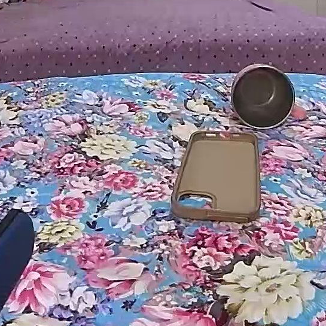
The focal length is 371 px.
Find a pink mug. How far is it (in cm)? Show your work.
Position in the image: (263, 93)
Opposite edges: (232, 83), (291, 111)
Apparent span = sqrt((291 - 232)**2 + (111 - 83)**2) = 65 px
Real span ~ 8.1 cm
Distance = focal length * real span / apparent span = 371 * 8.1 / 65 = 46.2 cm
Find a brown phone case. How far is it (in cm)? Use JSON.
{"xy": [218, 175], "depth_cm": 34.9}
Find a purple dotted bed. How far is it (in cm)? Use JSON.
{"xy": [109, 40], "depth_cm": 112.1}
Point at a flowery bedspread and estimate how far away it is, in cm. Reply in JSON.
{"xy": [122, 302], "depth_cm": 20.8}
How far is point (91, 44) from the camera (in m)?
1.109
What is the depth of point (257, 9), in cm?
161.2
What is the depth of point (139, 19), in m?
1.345
